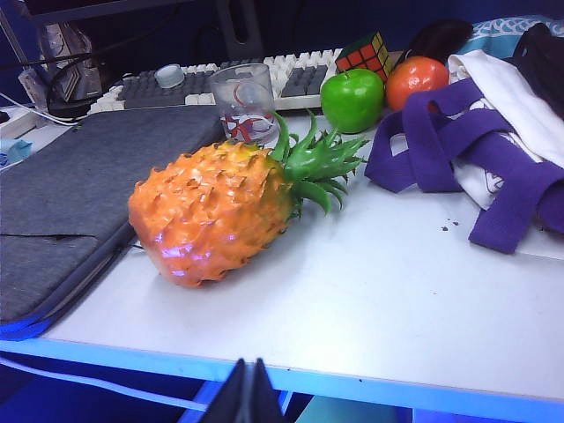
Query: From the pineapple seen at (215, 212), how far is the gray bag seen at (70, 203), in cm? Tell me briefly.
Result: ~24.6 cm
Query: Determine the distance from the keyboard seen at (198, 85) to point (129, 266). I need it in cm. Tell me briefly.
Result: approx 39.4 cm
Query: Determine the distance from point (538, 391) to the green apple seen at (353, 99). I need it in cm. Tell me briefly.
Result: Roughly 36.0 cm in a straight line.
Query: camera to the green apple seen at (353, 99) distance pls
I need it in cm. Tell me briefly.
Result: Close to 48.6 cm.
Query: The keyboard seen at (198, 85) is how far from the camera, in cm? Tell me briefly.
Result: 66.6 cm from the camera.
